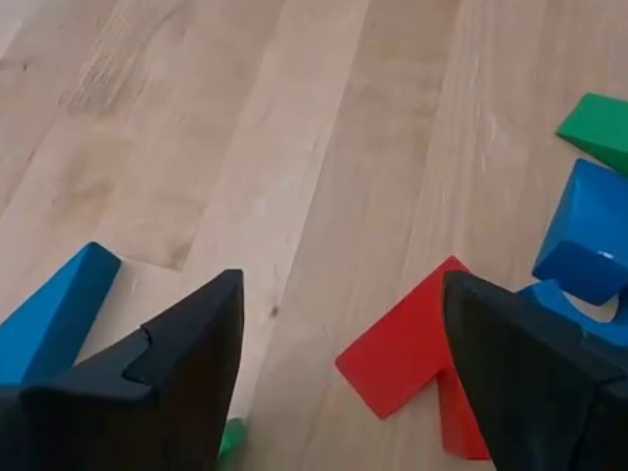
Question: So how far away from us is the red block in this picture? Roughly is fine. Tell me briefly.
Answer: It's about 181 mm away.

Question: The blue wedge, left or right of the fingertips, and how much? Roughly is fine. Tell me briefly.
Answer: Roughly 105 mm left for the blue wedge.

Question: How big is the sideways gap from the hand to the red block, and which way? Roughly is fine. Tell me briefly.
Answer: Maybe 31 mm right.

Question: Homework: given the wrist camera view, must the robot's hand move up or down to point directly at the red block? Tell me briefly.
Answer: Down from the camera's view.

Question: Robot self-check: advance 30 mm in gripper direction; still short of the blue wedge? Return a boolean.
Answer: true

